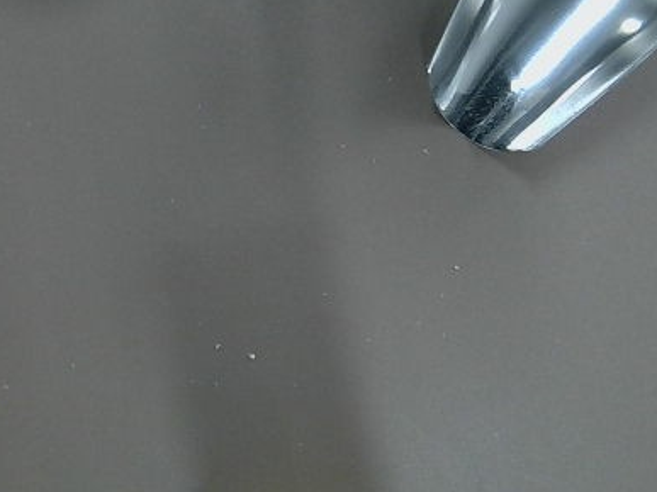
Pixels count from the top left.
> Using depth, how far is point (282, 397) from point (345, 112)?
15.6 cm
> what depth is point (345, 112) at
41.8 cm
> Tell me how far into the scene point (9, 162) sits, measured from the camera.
44.0 cm
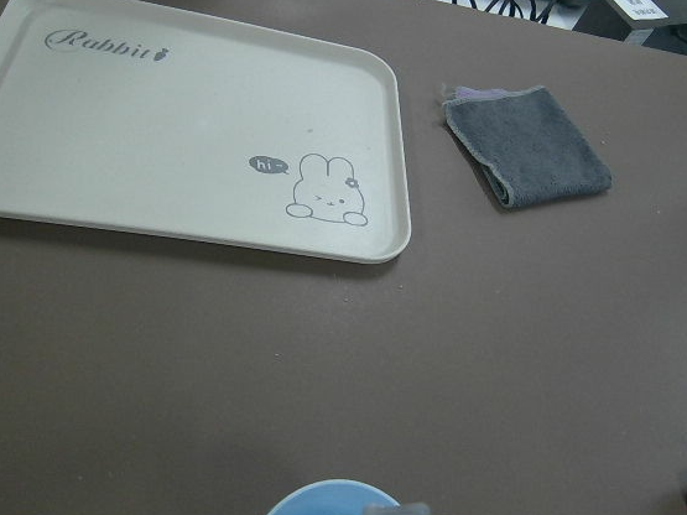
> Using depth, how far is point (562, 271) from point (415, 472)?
20.3 cm
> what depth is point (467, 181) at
46.8 cm
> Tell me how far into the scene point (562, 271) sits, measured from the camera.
44.1 cm
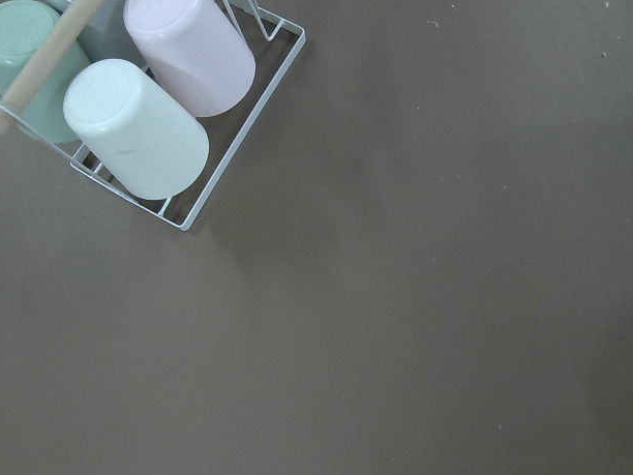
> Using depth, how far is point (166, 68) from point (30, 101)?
9.5 cm
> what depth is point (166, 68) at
33.1 cm
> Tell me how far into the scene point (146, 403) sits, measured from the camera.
41.3 cm
